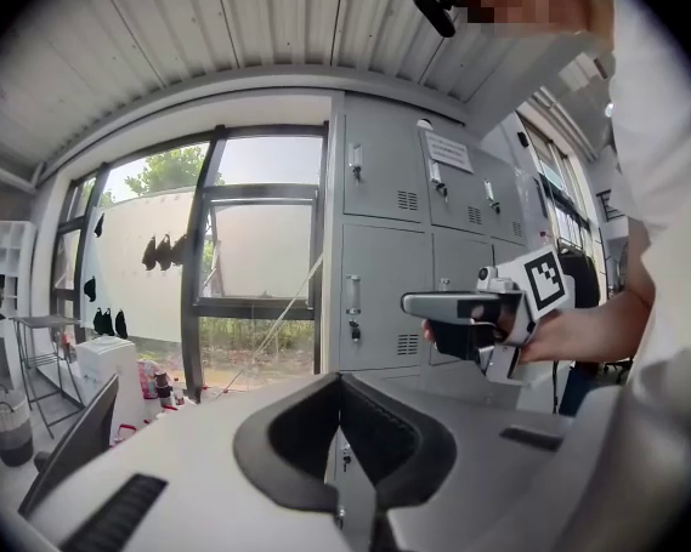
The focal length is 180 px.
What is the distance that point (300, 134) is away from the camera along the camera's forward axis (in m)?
1.31

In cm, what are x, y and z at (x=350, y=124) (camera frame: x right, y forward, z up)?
(2.2, 55.9, 54.7)

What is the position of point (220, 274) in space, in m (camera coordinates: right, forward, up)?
(-0.911, 1.177, 0.017)

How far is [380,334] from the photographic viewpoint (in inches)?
19.86

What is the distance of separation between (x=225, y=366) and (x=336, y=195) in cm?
137.8

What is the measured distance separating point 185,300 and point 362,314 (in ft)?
4.02

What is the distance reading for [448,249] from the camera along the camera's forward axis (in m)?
0.57

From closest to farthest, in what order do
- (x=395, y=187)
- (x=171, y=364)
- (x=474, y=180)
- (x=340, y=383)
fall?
(x=340, y=383), (x=395, y=187), (x=474, y=180), (x=171, y=364)

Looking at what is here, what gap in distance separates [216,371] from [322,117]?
2169mm

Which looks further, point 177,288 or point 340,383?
point 177,288

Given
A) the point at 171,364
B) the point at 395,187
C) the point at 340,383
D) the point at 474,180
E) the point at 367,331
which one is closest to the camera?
the point at 340,383

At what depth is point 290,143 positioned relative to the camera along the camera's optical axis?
1.32 metres

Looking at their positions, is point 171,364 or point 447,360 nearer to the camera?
point 447,360

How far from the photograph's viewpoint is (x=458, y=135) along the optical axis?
2.151 ft

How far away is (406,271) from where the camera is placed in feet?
1.75

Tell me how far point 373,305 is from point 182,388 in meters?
1.49

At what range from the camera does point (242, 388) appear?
1.12 meters

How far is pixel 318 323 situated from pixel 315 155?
1301 mm

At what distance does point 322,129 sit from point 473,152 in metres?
1.24

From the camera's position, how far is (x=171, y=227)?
1.07m

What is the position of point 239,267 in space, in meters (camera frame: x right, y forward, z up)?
(-0.760, 1.207, 0.068)

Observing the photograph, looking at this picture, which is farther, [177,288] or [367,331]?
[177,288]

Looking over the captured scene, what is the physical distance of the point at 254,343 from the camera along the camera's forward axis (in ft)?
3.78
